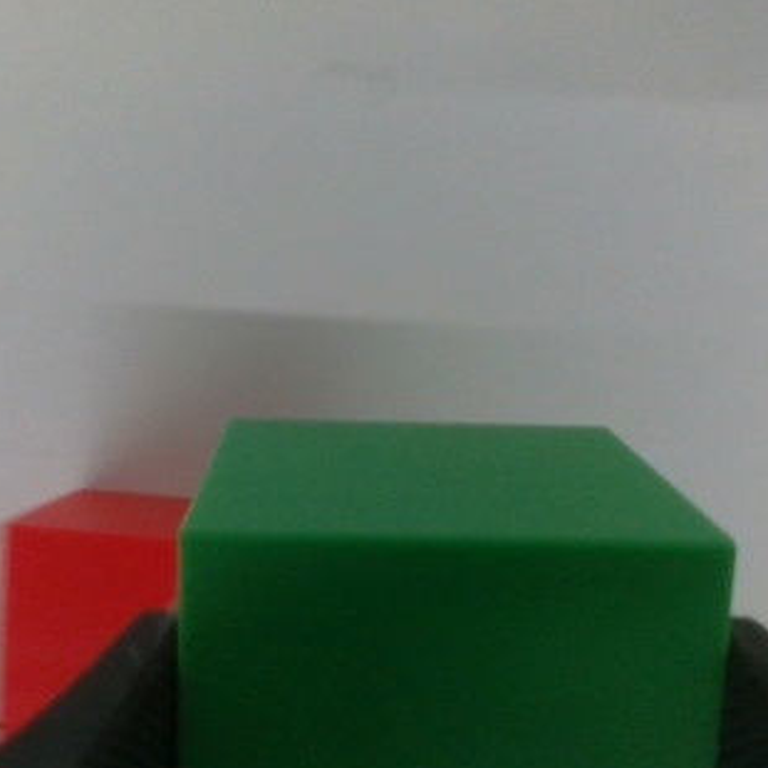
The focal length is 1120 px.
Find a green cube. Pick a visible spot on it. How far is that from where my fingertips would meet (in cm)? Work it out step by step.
Where the fingertips would meet: pixel (439, 695), depth ~ 11.9 cm
Green cube: pixel (457, 580), depth ~ 11.1 cm
Ahead = object depth - fingertip depth = 11.1 - 11.9 = -0.8 cm
Right of the fingertips ~ 0.1 cm
Down from the fingertips ~ -1.3 cm
Straight-line distance = sqrt(ahead**2 + right**2 + down**2) = sqrt((-0.8)**2 + 0.1**2 + (-1.3)**2) = 1.5 cm
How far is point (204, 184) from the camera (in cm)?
26.6
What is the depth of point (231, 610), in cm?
10.9
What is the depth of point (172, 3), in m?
0.26
